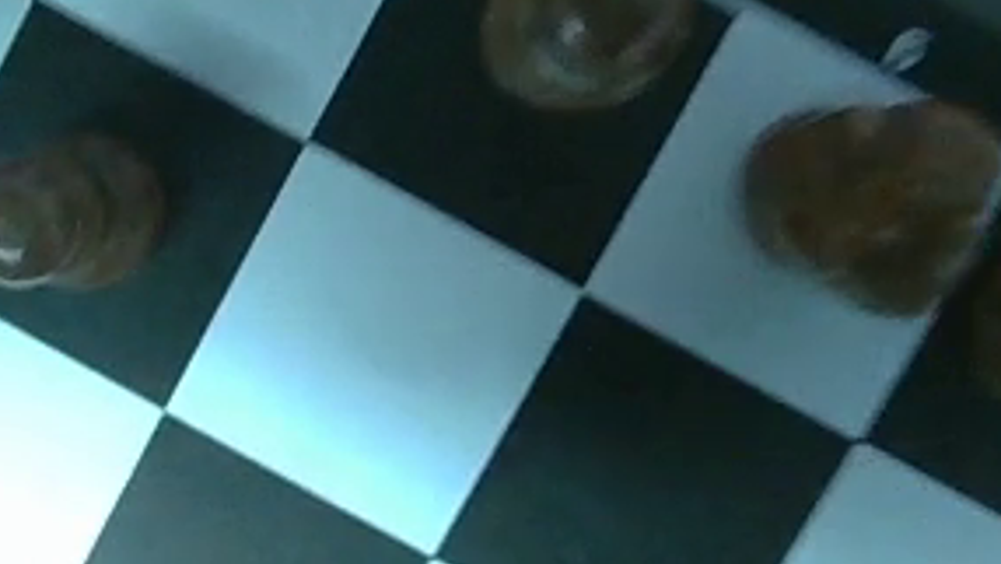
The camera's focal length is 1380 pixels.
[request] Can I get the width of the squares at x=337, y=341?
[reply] 1.2 inches
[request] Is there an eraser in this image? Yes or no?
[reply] no
